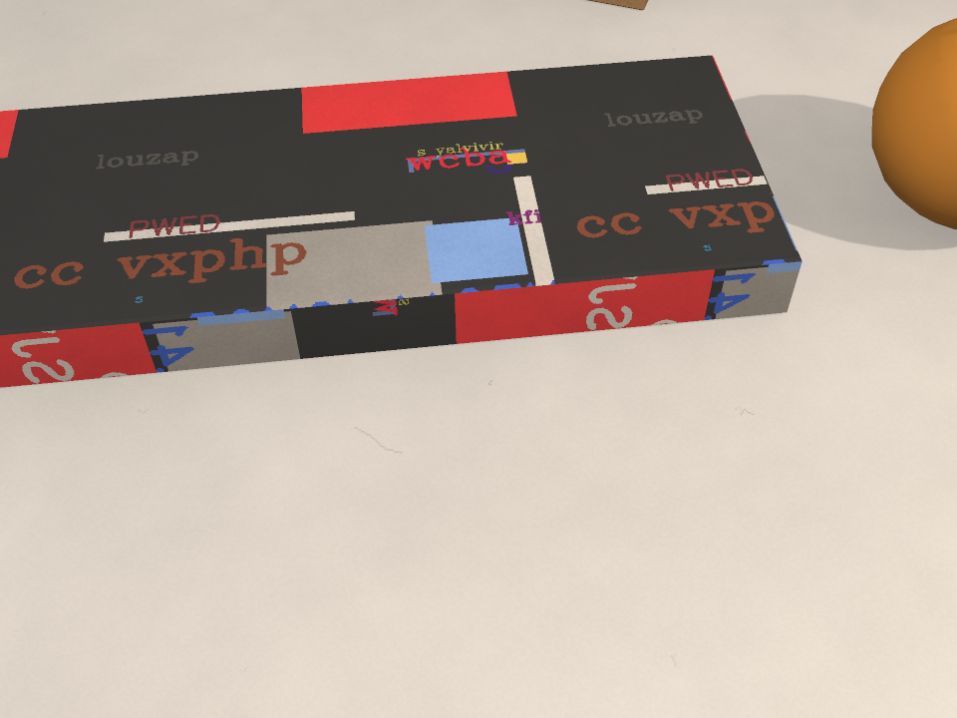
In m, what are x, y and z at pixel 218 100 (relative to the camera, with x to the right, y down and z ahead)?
(-0.076, -0.075, 0.325)

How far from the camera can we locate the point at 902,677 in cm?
23.1

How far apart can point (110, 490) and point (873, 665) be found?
175 mm

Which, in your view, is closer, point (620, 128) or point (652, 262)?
point (652, 262)

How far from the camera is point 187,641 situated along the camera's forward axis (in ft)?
0.780

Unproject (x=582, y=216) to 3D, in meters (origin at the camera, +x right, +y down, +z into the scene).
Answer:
(0.027, -0.037, 0.292)

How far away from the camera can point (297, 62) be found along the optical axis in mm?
371

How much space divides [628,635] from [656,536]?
0.026 meters

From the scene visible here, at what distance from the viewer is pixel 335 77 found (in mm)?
366

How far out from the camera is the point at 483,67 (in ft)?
1.210

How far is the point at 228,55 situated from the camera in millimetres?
374

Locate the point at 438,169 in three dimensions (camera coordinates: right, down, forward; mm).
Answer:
(-11, -52, 304)

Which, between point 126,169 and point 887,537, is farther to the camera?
point 126,169

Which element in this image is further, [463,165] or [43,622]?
[463,165]

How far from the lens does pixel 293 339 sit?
0.922ft

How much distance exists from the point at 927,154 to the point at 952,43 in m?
0.029

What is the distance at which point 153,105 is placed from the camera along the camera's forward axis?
32.4cm

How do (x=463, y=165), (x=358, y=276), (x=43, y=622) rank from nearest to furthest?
(x=43, y=622) < (x=358, y=276) < (x=463, y=165)

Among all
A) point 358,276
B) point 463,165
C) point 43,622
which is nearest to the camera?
point 43,622

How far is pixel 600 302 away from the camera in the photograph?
0.284 meters

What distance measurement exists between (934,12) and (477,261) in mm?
213

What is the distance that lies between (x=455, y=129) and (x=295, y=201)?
5.2cm

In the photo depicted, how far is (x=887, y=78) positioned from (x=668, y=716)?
0.183 m
